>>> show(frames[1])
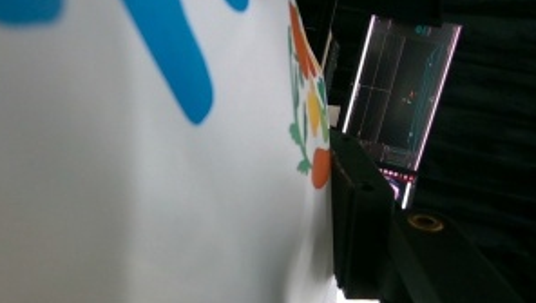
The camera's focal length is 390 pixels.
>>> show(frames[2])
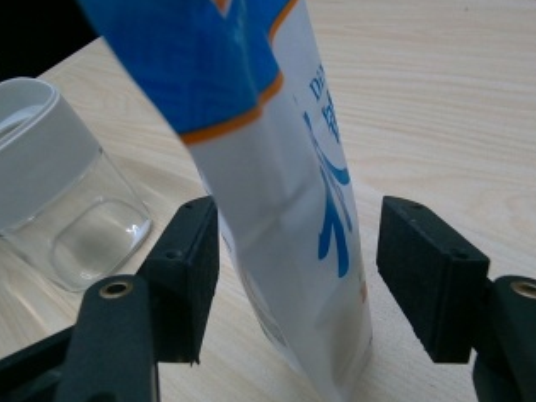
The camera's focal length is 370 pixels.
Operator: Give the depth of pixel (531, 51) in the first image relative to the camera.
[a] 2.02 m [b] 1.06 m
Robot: [a]
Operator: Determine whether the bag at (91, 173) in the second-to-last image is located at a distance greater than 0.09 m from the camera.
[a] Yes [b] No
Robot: [b]
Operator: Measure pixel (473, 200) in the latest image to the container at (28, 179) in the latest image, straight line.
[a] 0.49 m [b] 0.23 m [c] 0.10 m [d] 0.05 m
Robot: [b]
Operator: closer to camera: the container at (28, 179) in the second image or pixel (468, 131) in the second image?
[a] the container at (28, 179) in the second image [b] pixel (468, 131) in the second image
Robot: [a]
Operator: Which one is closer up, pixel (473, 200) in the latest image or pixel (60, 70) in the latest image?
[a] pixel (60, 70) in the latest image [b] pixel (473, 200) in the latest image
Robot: [b]
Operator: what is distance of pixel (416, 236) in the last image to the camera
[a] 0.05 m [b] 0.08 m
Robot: [b]
